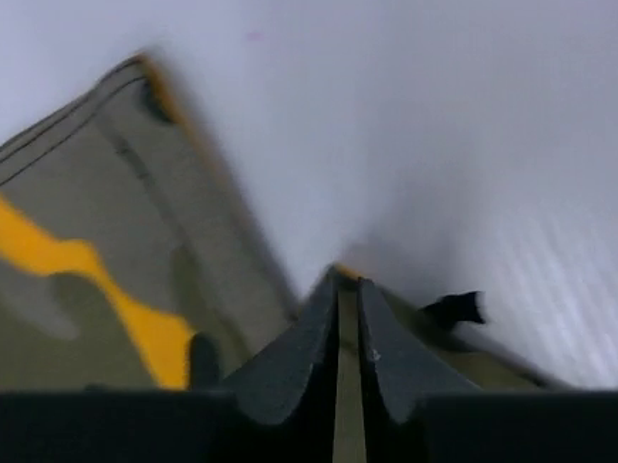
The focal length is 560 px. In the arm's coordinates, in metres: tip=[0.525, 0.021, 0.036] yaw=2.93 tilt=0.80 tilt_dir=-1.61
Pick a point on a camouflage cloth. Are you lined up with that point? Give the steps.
Camouflage cloth: at (41, 256)
Where the gripper would land if lowered vertically: (360, 277)
Error right in the image ≈ -0.110 m
Error up in the image ≈ 0.005 m
Image right, in the arm's axes = (cos(yaw), sin(yaw)) = (cos(2.93), sin(2.93)) = (-0.978, 0.210)
Image up, in the arm's axes = (-sin(yaw), cos(yaw)) = (-0.210, -0.978)
Move = error right * image right + error up * image up = -0.110 * (-0.978, 0.210) + 0.005 * (-0.210, -0.978) = (0.107, -0.028) m
New position = tip + move = (0.525, 0.021) + (0.107, -0.028) = (0.632, -0.007) m
Length of the move = sqrt(0.107^2 + (-0.028)^2) = 0.111 m
Lined up (within 0.02 m)? 0.111 >= 0.02, so no
